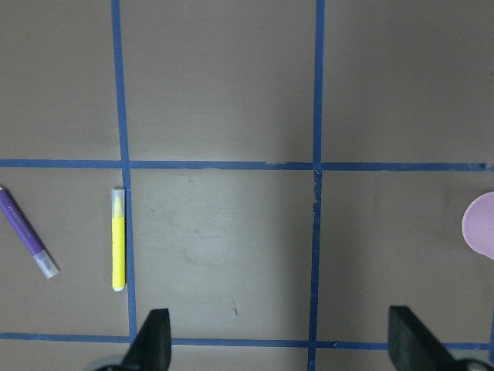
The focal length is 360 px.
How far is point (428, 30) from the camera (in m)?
0.420
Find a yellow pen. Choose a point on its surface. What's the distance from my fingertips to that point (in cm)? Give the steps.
Where the fingertips would meet: pixel (276, 315), depth ≈ 16.0 cm
Yellow pen: pixel (117, 193), depth ≈ 44.9 cm
Forward = object depth - fingertip depth = 44.9 - 16.0 = 28.9 cm
Right of the fingertips ≈ -17.7 cm
Down from the fingertips ≈ -4.9 cm
Straight-line distance = sqrt(forward^2 + right^2 + down^2) = sqrt(28.9^2 + (-17.7)^2 + (-4.9)^2) = 34.2 cm
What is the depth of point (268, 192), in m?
0.453
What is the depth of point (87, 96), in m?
0.440
